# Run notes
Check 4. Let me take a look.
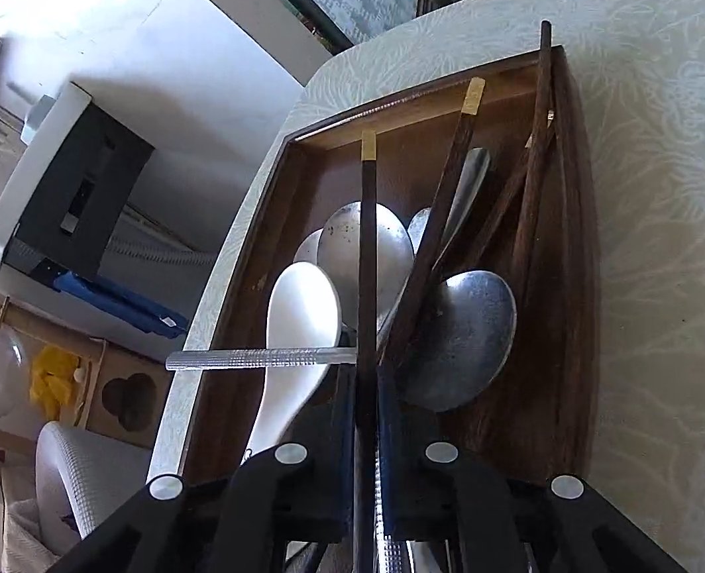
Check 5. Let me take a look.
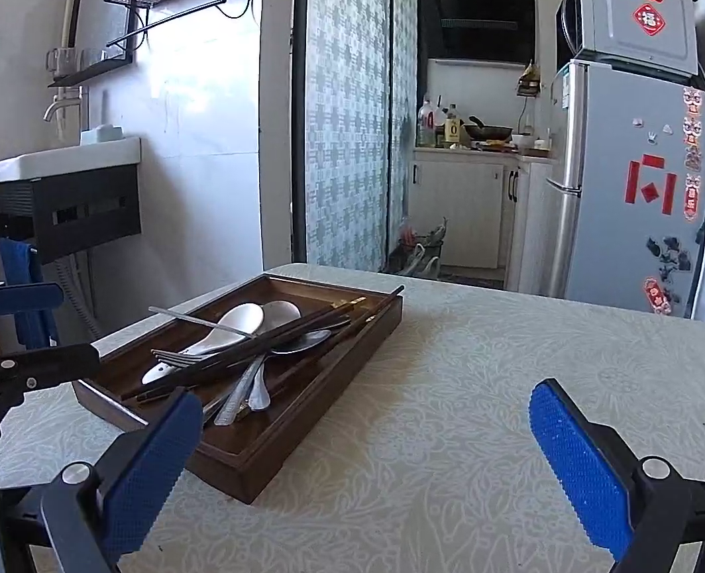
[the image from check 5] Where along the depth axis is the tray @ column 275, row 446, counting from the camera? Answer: Approximately 8.7 inches
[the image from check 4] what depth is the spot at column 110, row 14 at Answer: Approximately 17.8 inches
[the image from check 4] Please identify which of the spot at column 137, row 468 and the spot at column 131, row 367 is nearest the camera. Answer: The spot at column 137, row 468
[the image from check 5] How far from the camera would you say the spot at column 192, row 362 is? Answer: Approximately 11.6 inches
